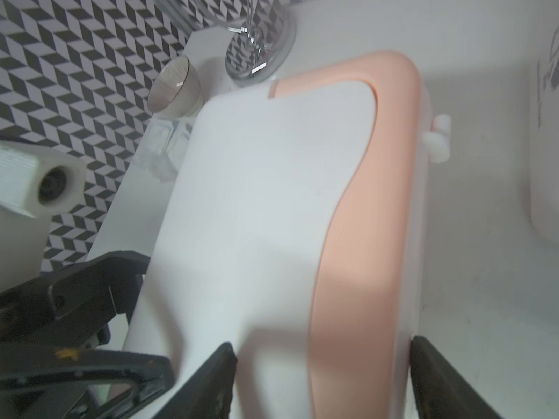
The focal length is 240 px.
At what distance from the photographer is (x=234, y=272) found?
0.112m

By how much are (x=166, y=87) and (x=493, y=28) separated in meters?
0.525

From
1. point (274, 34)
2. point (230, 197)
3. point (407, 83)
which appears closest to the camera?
point (407, 83)

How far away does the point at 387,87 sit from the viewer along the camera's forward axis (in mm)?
97

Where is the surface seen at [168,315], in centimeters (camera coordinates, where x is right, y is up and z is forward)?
(-5.8, -5.4, 13.1)

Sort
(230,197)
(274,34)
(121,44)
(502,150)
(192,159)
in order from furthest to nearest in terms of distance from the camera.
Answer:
(121,44) > (274,34) > (502,150) > (192,159) > (230,197)

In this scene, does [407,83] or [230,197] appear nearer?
[407,83]

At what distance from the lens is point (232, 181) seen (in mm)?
133

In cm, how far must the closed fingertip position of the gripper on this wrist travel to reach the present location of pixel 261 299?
2.8

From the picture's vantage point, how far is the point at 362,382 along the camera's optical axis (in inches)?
2.77

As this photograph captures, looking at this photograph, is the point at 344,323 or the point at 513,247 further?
the point at 513,247

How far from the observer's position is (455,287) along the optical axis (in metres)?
0.181

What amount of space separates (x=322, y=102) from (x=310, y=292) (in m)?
0.083

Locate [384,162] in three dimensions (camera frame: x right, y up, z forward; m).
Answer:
(0.041, 0.017, 0.087)

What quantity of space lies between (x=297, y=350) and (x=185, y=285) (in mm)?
72

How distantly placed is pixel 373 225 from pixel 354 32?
372 mm

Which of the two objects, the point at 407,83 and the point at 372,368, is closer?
the point at 372,368

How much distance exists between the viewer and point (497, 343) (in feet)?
0.512

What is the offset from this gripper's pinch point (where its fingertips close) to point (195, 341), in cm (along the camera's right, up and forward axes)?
(-5.1, -0.5, 2.2)

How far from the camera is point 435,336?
0.178 meters

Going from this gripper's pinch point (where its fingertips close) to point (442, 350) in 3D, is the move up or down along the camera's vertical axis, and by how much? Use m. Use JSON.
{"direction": "down", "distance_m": 0.053}

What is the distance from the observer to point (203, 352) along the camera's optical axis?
0.111 m

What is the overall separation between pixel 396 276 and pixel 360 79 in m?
0.083

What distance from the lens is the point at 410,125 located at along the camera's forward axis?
0.291ft

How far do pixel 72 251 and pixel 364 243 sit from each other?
0.697 meters

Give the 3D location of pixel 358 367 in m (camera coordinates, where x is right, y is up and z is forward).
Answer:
(0.026, -0.048, 0.072)

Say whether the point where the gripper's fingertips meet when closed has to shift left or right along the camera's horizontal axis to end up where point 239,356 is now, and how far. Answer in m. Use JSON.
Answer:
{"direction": "left", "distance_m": 0.028}
